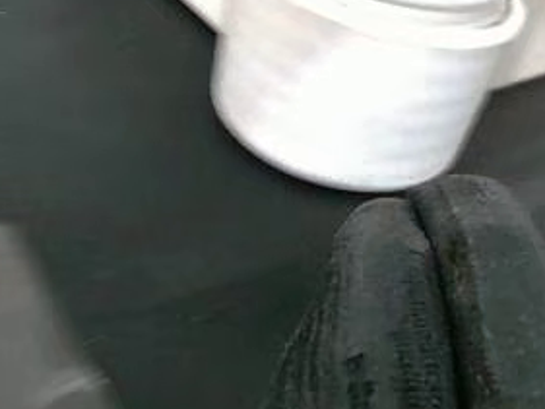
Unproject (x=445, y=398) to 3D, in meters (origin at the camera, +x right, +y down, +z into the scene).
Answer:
(0.014, 0.015, 0.062)

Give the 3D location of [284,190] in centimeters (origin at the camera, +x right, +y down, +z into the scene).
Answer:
(0.3, -0.3, 16.2)

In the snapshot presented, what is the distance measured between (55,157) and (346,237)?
8.5 centimetres

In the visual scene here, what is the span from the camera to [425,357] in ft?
0.21

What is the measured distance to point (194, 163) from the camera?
0.535 ft

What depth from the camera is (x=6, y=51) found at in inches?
6.96

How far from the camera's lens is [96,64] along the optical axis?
0.18 m

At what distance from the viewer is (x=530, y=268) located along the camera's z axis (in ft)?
0.23

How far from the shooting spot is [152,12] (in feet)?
0.66

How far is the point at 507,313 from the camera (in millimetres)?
65

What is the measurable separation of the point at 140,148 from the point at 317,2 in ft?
0.15

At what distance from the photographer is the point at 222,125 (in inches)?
6.84

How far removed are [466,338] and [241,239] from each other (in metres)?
0.09

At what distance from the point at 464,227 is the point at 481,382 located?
1.9 cm

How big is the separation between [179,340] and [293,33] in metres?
0.06

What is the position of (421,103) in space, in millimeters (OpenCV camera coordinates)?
(29, -20, 151)

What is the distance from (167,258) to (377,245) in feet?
0.23

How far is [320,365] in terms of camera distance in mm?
66
